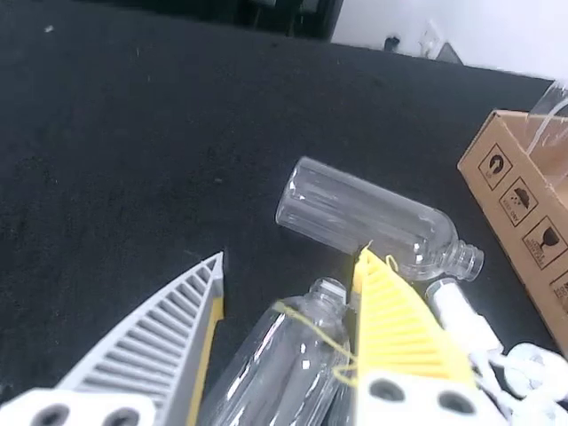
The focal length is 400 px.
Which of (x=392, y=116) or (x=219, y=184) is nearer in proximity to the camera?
(x=219, y=184)

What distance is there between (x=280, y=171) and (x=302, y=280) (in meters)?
0.090

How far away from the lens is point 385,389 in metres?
0.078

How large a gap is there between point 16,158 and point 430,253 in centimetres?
25.6

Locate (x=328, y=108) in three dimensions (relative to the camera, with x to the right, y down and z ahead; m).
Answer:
(0.049, -0.087, 0.353)

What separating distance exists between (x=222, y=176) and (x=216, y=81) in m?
0.119

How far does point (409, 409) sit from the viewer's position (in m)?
0.071

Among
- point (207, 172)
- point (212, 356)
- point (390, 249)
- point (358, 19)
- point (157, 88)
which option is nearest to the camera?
point (212, 356)

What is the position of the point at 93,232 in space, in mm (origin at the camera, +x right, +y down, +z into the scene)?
(-100, 14, 226)

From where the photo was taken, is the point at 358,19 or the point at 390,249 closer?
the point at 390,249

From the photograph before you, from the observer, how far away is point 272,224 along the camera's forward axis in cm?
25.1

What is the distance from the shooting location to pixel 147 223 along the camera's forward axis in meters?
0.237

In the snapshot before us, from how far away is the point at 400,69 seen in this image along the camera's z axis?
0.424m

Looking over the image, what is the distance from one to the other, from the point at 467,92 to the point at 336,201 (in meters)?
0.272

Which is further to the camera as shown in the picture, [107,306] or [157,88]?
[157,88]

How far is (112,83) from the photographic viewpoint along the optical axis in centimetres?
32.3

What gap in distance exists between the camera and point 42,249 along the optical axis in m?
0.214

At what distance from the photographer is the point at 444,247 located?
223 millimetres

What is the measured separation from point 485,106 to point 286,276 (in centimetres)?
30.2

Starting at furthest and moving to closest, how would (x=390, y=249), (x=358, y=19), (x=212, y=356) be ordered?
(x=358, y=19) → (x=390, y=249) → (x=212, y=356)

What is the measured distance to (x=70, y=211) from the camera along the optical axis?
23.3cm

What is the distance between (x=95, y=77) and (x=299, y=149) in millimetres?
174

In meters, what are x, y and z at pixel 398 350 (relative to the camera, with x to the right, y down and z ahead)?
(0.029, 0.033, 0.095)
